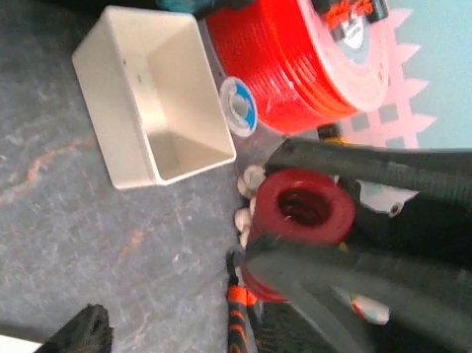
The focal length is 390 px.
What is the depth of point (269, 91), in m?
0.496
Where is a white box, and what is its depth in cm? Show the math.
Position in the image: (141, 66)
Edges: (89, 110), (210, 74)
Size in pixels = √((210 − 89)² + (110 − 74)²) = 126 px
Real size ≈ 12.0 cm
Distance from the camera = focal length × real size / size in pixels = 390 × 12.0 / 126 = 37.1 cm
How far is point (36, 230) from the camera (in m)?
0.305
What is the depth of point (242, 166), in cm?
50.8
